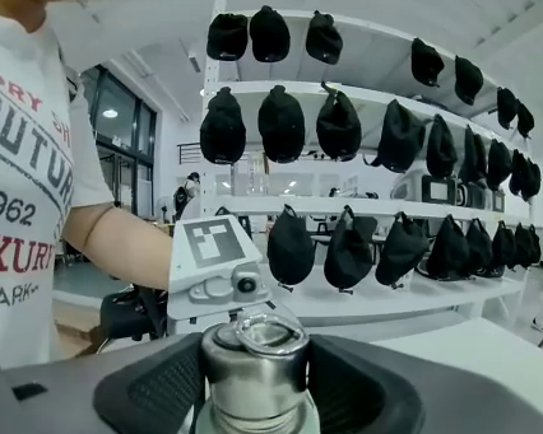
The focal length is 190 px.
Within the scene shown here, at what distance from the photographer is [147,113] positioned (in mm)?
4762

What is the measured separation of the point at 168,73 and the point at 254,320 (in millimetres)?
5725

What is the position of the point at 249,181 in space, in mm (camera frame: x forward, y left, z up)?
(645, 74, 121)

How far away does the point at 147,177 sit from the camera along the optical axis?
4912 millimetres

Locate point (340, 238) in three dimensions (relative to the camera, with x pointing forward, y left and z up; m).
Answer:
(0.580, -0.216, -0.064)

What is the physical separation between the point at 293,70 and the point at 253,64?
0.244 meters

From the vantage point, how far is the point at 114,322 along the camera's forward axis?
0.710 metres

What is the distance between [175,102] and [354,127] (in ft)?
19.736

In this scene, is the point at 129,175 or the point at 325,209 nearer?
the point at 325,209

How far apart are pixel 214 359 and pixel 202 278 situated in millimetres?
84

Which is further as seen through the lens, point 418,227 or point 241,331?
point 418,227

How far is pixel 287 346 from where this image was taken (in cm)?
8.5

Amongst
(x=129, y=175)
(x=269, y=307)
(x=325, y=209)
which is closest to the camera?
(x=269, y=307)

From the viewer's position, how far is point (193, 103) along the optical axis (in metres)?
5.109

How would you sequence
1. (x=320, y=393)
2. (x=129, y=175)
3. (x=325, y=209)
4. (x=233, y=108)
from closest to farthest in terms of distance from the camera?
(x=320, y=393) → (x=233, y=108) → (x=325, y=209) → (x=129, y=175)

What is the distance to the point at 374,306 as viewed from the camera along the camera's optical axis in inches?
24.75

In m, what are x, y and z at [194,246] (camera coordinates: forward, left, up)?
(0.166, 0.070, -0.026)

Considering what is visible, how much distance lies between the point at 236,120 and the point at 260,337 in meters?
0.580

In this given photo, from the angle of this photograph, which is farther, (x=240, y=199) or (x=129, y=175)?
(x=129, y=175)

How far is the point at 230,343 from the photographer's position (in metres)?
0.085

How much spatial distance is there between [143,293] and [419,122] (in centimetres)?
132.3

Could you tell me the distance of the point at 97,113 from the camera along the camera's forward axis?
311.1cm

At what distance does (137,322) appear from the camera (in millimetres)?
754
